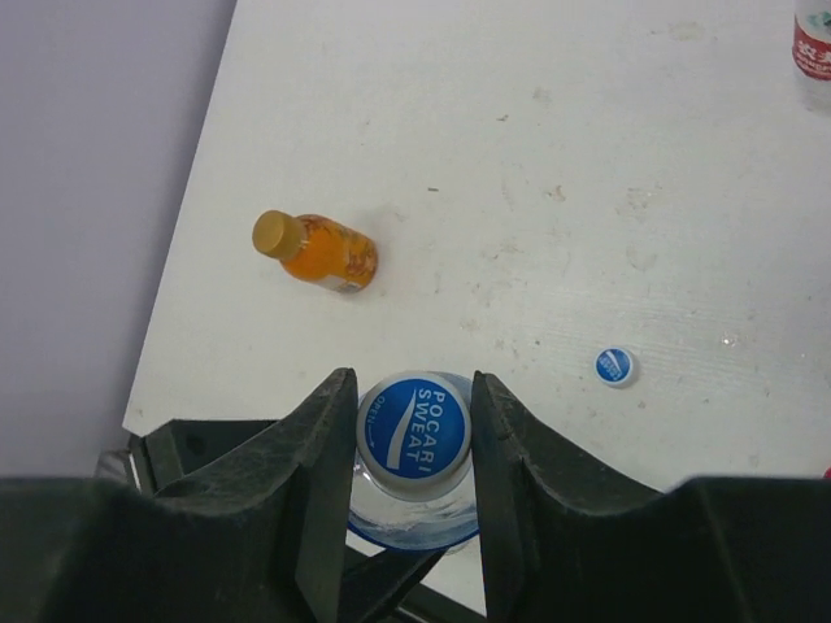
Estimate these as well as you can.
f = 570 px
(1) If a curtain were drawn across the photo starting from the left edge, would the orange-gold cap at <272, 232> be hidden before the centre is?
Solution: yes
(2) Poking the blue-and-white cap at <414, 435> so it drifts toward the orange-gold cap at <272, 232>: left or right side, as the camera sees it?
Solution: right
